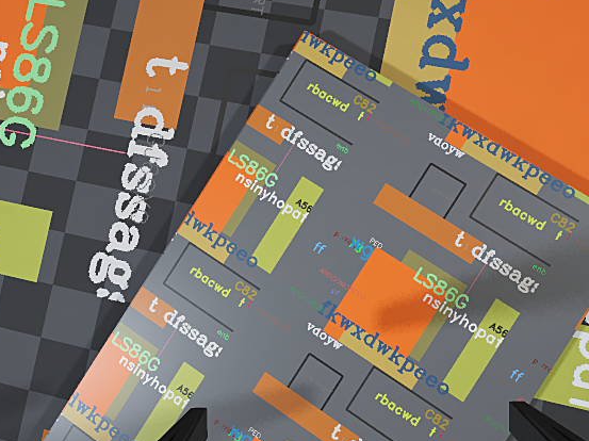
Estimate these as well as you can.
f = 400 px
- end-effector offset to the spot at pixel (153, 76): left: 8.2 cm; up: 11.1 cm; forward: 7.7 cm
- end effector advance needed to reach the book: 5.0 cm
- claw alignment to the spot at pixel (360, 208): right: 0.6 cm; up: 5.4 cm
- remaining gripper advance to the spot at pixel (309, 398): 4.7 cm
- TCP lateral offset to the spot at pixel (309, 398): left: 1.4 cm
